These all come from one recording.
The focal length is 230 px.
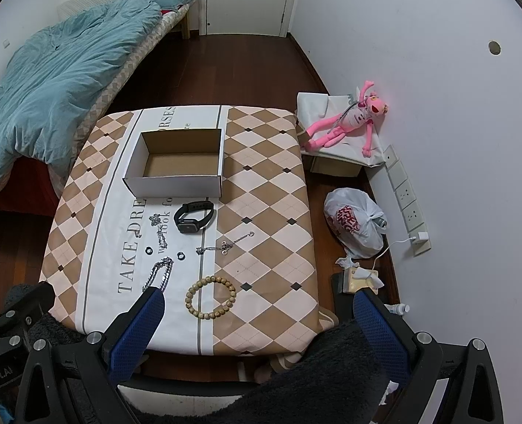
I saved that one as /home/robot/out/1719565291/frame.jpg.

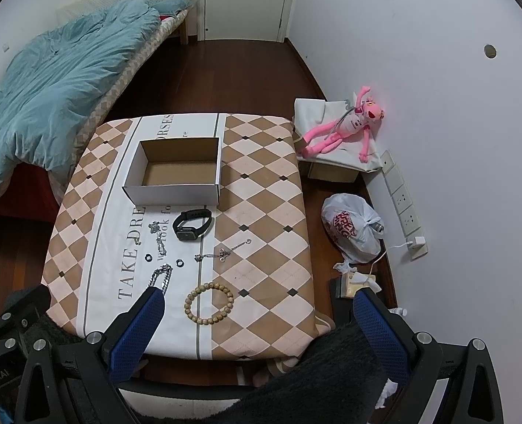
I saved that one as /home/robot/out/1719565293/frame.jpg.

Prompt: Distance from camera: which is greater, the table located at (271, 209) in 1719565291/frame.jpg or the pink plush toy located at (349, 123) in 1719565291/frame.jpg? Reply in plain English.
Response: The pink plush toy is further.

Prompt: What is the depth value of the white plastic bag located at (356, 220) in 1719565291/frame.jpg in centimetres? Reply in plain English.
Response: Around 73.6 centimeters.

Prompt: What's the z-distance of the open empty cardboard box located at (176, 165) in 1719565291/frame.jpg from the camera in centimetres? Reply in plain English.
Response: About 44.6 centimeters from the camera.

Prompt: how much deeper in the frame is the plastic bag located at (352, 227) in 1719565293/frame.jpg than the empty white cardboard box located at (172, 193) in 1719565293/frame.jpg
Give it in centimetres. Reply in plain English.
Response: By about 36.3 centimeters.

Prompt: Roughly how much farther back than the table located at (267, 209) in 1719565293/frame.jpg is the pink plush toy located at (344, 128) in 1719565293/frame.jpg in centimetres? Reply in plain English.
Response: That's about 45.0 centimeters.

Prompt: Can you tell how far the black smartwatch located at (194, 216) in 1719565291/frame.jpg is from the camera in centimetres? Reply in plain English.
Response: It's about 40.1 centimeters away.

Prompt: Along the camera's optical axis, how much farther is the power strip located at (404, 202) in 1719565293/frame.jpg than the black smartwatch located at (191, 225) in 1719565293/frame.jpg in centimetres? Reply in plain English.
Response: Just about 31.2 centimeters.

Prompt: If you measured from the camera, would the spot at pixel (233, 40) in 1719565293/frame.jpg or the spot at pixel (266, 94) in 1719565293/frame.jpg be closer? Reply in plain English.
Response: Going with the spot at pixel (266, 94) in 1719565293/frame.jpg.

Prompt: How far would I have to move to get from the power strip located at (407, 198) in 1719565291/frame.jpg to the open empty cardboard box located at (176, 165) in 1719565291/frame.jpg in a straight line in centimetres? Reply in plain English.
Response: Approximately 76.1 centimeters.

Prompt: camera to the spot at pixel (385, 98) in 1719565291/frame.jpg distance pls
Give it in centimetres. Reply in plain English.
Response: Looks like 75.3 centimeters.

